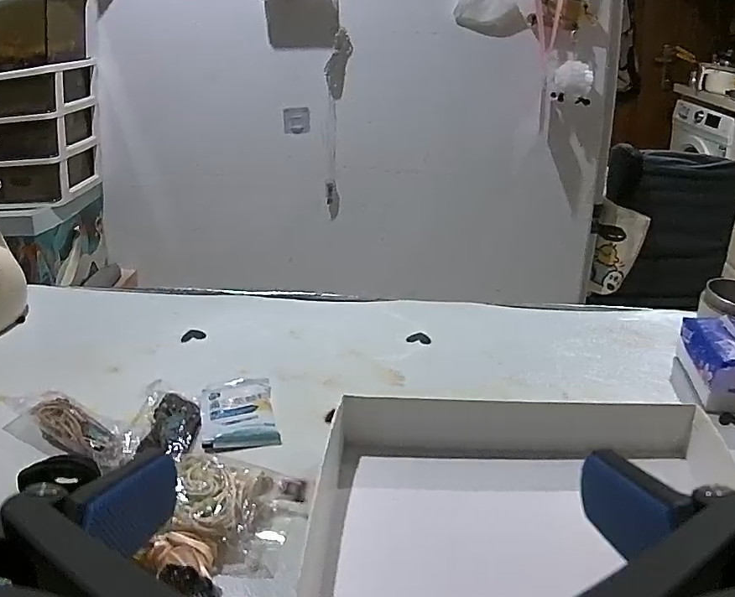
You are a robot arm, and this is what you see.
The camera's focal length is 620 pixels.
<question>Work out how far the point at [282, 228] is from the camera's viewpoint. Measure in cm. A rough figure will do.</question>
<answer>approximately 143 cm</answer>
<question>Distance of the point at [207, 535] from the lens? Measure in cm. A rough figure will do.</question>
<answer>approximately 41 cm</answer>
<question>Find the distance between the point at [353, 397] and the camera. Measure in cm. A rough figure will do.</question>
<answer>approximately 52 cm</answer>
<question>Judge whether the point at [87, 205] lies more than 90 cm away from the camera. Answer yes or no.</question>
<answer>yes</answer>
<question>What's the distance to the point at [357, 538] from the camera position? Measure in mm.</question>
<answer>approximately 435 mm</answer>
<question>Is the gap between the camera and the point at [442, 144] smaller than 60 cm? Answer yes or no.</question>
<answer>no</answer>
